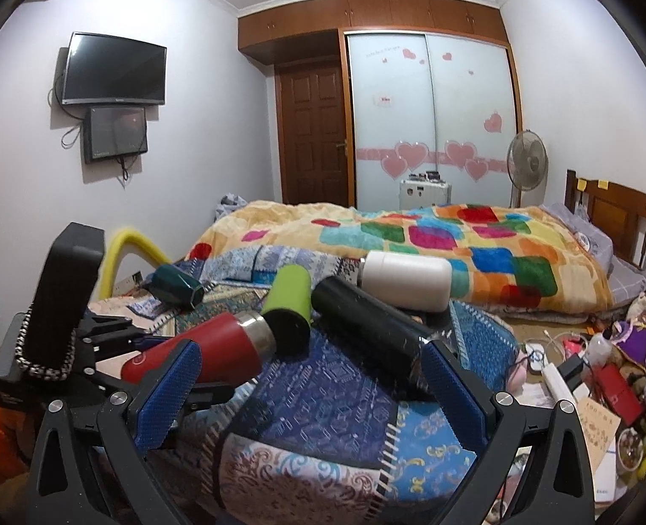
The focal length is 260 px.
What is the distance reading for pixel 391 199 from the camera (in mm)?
2118

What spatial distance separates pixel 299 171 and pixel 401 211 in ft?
6.588

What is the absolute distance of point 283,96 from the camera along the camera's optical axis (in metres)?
2.533

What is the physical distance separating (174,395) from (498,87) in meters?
2.564

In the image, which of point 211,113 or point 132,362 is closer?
point 132,362

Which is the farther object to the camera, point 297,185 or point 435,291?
point 297,185

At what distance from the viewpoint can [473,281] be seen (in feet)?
2.008

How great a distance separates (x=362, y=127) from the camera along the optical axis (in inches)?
77.33

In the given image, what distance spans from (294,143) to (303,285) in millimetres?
2742

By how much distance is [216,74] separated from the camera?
1638 millimetres

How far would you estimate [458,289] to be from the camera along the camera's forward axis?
614 millimetres

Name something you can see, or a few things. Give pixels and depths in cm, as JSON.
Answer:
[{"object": "patterned blue patchwork cloth", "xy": [329, 405], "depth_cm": 22.6}, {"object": "long black metal flask", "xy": [368, 320], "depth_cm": 27.3}]

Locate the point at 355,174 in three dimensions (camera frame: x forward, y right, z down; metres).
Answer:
(2.115, 0.279, -0.743)

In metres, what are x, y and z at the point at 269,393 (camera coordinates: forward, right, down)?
(0.239, -0.054, 0.133)

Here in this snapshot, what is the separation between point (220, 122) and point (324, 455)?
7.521ft

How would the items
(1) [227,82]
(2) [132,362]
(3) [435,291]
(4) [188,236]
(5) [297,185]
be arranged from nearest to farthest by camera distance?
(2) [132,362] → (3) [435,291] → (4) [188,236] → (1) [227,82] → (5) [297,185]

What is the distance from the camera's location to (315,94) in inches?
96.10

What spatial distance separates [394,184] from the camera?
206.9 cm
